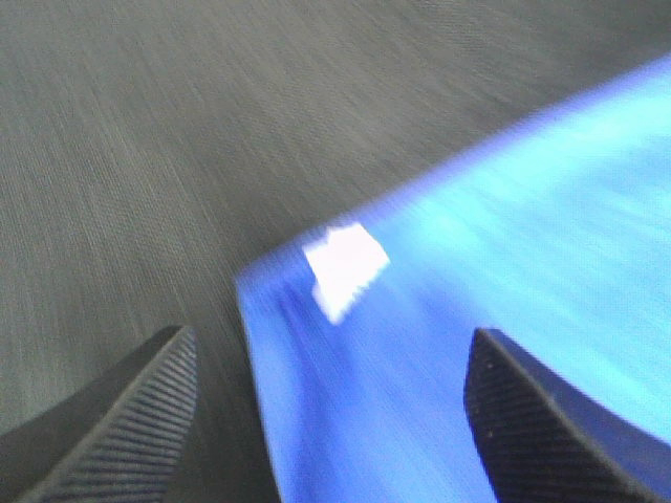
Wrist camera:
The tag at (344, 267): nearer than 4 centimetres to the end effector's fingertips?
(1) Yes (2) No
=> (2)
